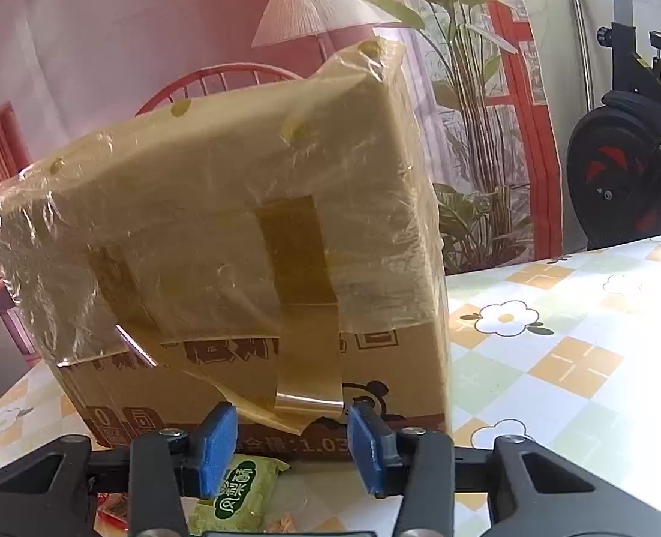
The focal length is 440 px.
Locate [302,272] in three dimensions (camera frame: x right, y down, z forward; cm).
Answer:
(-1.3, 0.2, 20.8)

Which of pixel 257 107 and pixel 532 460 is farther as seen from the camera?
pixel 257 107

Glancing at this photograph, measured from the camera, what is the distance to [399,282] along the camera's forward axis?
203 millimetres

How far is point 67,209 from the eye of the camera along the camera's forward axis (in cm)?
21.6

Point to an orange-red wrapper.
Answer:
[111,510]

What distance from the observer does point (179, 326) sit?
0.237 m

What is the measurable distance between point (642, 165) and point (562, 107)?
0.400 m

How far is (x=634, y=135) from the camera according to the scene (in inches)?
34.55

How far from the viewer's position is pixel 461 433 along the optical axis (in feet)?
0.850

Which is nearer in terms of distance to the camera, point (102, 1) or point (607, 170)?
point (102, 1)

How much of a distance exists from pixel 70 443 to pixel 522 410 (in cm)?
26.2

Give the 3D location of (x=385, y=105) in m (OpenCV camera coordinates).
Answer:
(0.023, -0.066, 0.172)

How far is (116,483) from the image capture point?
0.253 ft

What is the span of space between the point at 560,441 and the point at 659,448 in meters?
0.065

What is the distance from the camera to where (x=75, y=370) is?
0.281 metres

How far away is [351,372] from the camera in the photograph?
23.0 centimetres

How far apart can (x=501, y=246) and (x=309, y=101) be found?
2.856 ft

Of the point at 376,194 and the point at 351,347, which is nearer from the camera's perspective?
the point at 376,194
